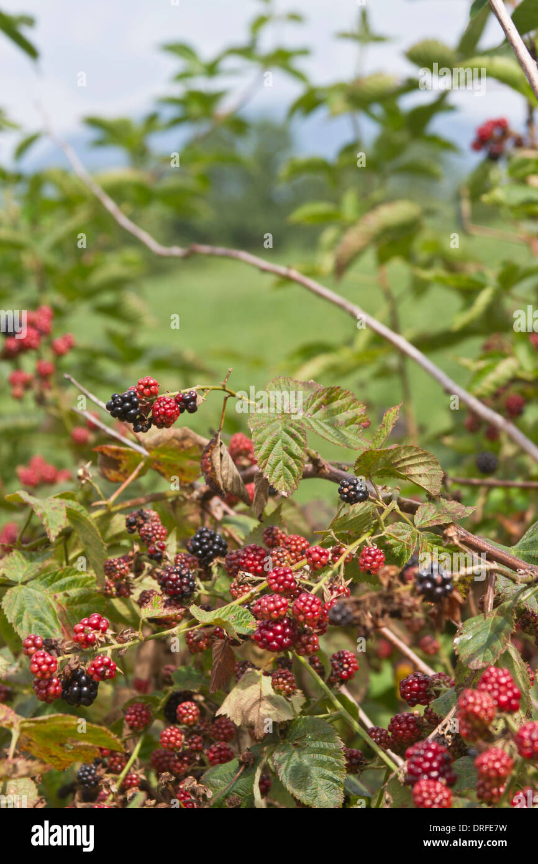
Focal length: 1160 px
55 mm of clearance, enough for the green leaf @ (312, 763)? Reply YES or NO. Answer: YES.
Quick one: depth of the green leaf @ (312, 763)? Answer: Roughly 595 mm.
